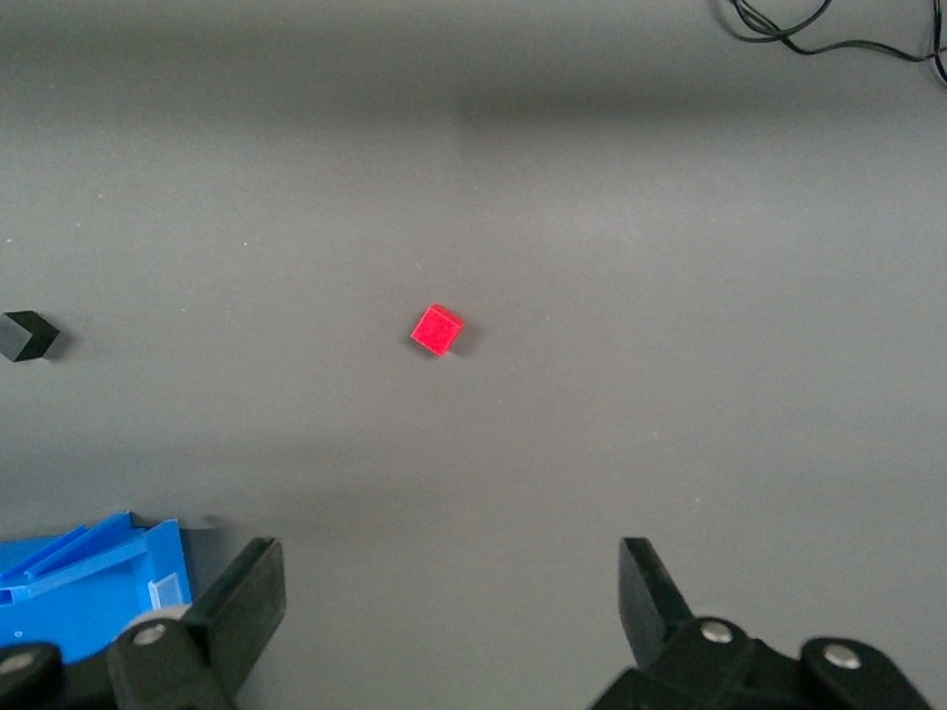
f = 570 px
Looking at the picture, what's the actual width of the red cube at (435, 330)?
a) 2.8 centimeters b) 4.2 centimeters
b) 4.2 centimeters
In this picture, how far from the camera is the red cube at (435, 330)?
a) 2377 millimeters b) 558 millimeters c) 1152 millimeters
b) 558 millimeters
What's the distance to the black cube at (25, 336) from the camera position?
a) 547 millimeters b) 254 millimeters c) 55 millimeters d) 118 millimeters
a) 547 millimeters
